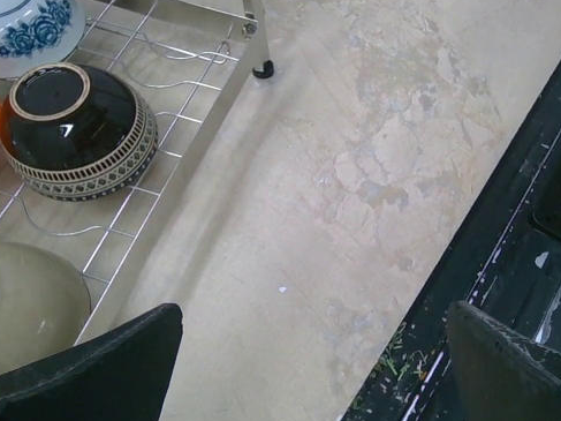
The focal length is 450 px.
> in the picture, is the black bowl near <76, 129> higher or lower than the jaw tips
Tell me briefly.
In the picture, the black bowl near <76, 129> appears higher than the jaw tips.
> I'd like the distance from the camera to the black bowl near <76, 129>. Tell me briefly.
Maybe 309 millimeters.
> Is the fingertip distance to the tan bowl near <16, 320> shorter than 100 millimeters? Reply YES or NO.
NO
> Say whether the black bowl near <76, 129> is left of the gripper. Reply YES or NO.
YES
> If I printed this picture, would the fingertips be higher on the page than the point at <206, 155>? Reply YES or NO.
NO.
